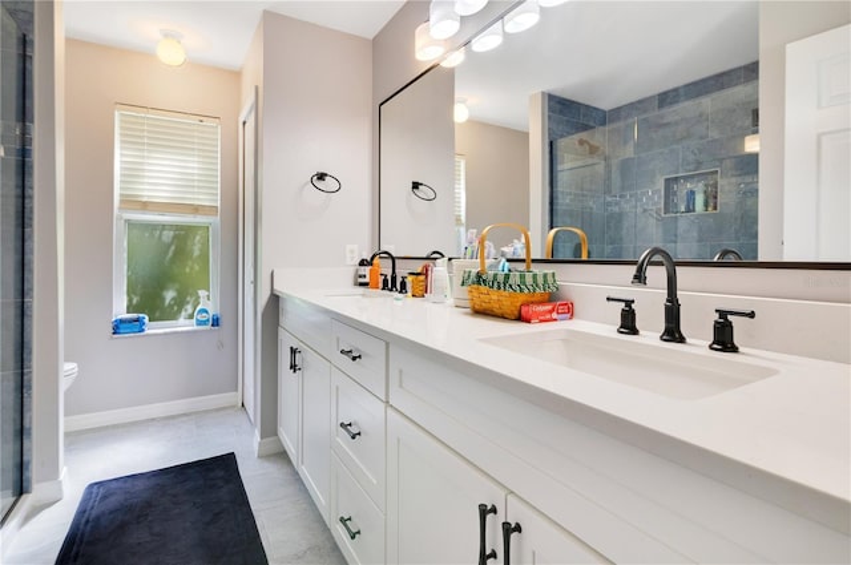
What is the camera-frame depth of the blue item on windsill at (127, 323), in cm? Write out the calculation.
Edge pixels: (111, 325), (148, 323)
Real span across the line of sight ≈ 23.7 cm
Span in the image = √((148 − 111)² + (325 − 323)²) = 37 px
Focal length ≈ 430 px
Distance = focal length × real span ÷ span in the image = 430 × 23.7 ÷ 37 = 275.4 cm
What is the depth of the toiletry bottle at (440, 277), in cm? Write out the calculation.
Edge pixels: (440, 258), (440, 302)
Real span across the line of sight ≈ 18.1 cm
Span in the image = 302 − 258 = 44 px
Distance = focal length × real span ÷ span in the image = 430 × 18.1 ÷ 44 = 176.9 cm
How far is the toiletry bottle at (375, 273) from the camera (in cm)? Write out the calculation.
Edge pixels: (376, 256), (376, 289)
Real span across the line of sight ≈ 18.2 cm
Span in the image = 289 − 256 = 33 px
Distance = focal length × real span ÷ span in the image = 430 × 18.2 ÷ 33 = 237.2 cm
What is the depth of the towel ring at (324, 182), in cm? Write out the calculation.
Edge pixels: (310, 177), (341, 188)
Real span across the line of sight ≈ 18.7 cm
Span in the image = √((341 − 310)² + (188 − 177)²) = 33 px
Distance = focal length × real span ÷ span in the image = 430 × 18.7 ÷ 33 = 243.7 cm
